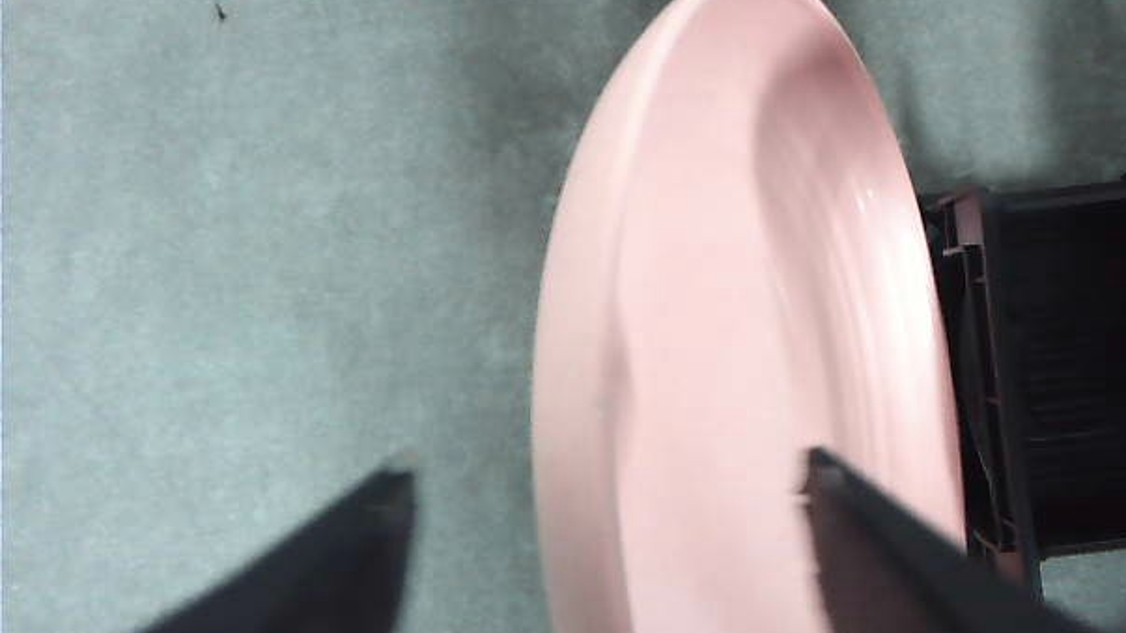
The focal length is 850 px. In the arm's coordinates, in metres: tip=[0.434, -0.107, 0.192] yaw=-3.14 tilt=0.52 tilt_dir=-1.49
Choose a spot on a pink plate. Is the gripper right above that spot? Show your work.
Pink plate: at (740, 301)
Going straight down, the gripper lands at: (618, 477)
Gap right in the image ≈ 0.027 m
Gap up in the image ≈ 0.037 m
Image right, in the arm's axes = (cos(yaw), sin(yaw)) = (cos(-3.14), sin(-3.14)) = (-1.000, -0.002)
Image up, in the arm's axes = (-sin(yaw), cos(yaw)) = (0.002, -1.000)
Move = gap right × image right + gap up × image up = 0.027 × (-1.000, -0.002) + 0.037 × (0.002, -1.000) = (-0.027, -0.037) m
New position = tip + move = (0.434, -0.107) + (-0.027, -0.037) = (0.407, -0.144) m
Distance to move = √((-0.027)² + (-0.037)²) = 0.046 m
Lined up (within 0.02 m)? 0.046 ≥ 0.02, so no
